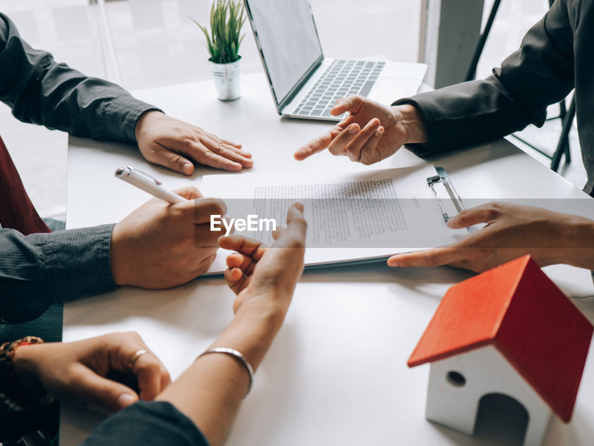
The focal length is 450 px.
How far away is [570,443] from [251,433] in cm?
29

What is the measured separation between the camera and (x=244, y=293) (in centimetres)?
55

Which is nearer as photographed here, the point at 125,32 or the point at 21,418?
the point at 21,418

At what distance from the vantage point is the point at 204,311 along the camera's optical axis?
57 cm

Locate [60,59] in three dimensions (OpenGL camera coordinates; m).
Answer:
(-1.69, 1.17, -3.25)

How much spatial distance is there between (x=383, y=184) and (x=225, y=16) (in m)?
0.59

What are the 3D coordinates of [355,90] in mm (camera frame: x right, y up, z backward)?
(147, 334, -1146)

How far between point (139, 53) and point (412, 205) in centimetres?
357

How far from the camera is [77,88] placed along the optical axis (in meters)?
1.02

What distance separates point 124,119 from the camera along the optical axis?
939 millimetres

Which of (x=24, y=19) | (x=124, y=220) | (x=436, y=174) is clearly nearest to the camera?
(x=124, y=220)

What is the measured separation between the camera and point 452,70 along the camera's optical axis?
6.62 ft

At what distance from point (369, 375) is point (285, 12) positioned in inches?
35.6

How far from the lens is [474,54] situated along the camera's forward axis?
1.74m

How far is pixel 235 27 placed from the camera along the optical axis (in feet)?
3.56

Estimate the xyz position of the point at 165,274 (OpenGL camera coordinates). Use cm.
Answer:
(-18, -7, -61)

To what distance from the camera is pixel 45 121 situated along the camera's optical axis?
40.8 inches

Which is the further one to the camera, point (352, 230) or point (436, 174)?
point (436, 174)

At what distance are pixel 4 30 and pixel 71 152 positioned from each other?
13.7 inches

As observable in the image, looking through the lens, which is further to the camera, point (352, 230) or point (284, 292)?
point (352, 230)

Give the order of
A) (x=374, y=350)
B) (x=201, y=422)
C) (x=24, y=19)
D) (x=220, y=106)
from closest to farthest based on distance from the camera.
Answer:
(x=201, y=422)
(x=374, y=350)
(x=220, y=106)
(x=24, y=19)

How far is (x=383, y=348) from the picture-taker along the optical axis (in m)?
0.51

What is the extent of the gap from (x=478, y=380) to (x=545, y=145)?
230cm
